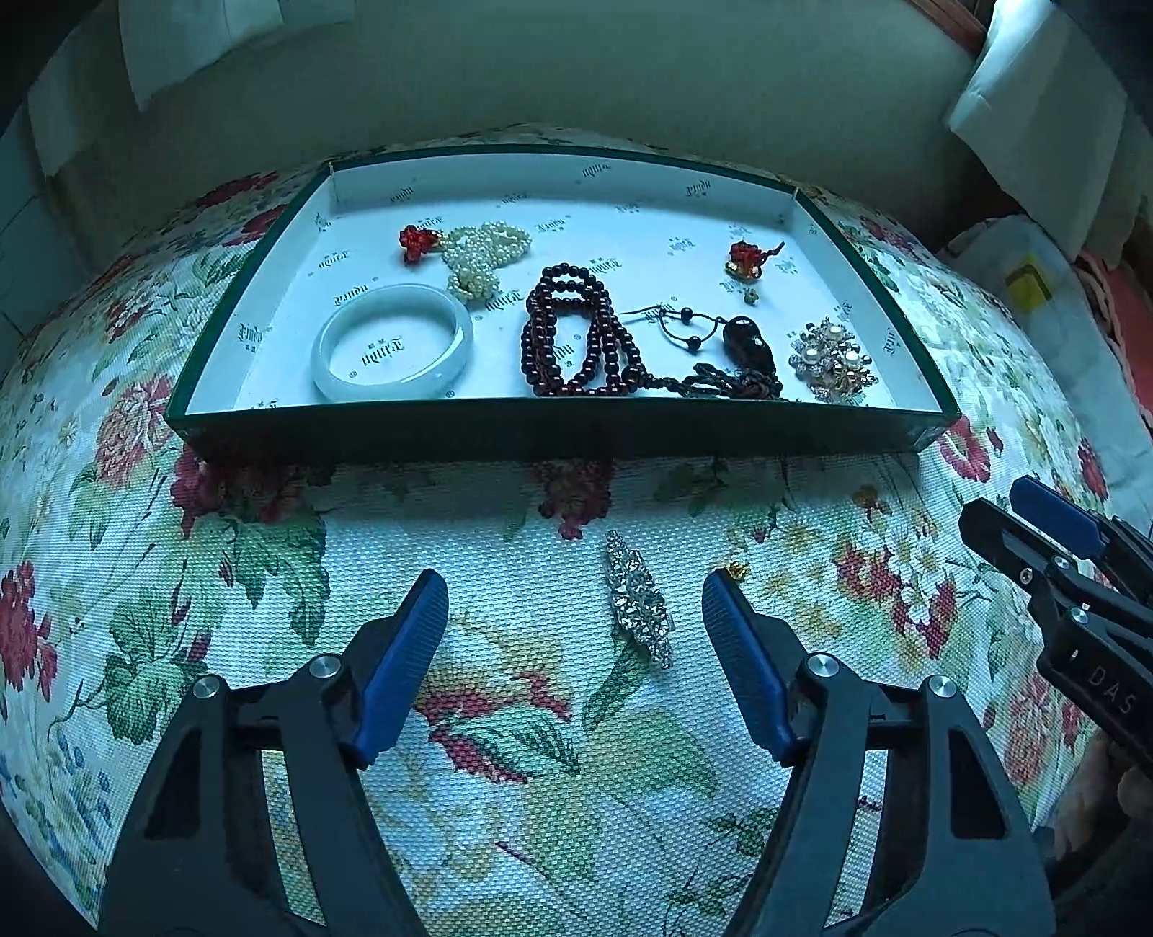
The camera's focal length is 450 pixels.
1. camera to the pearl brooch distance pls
7.1in.
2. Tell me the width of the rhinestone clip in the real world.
0.6in.
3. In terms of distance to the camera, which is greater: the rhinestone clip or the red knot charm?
The red knot charm.
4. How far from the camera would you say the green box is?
5.5in.
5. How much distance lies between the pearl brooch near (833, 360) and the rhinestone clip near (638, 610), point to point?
5.9in.
